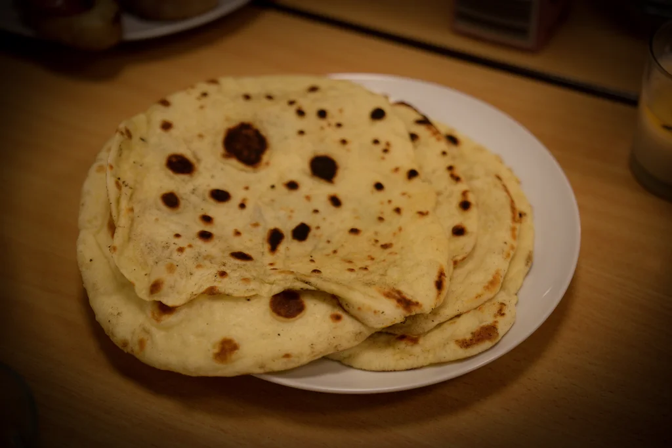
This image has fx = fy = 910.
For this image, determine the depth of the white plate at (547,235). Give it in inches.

21.1in.

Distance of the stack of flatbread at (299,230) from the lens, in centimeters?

51.8cm.

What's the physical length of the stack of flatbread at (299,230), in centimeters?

25.5cm.

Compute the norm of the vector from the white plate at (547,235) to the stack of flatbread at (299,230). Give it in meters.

0.147m.

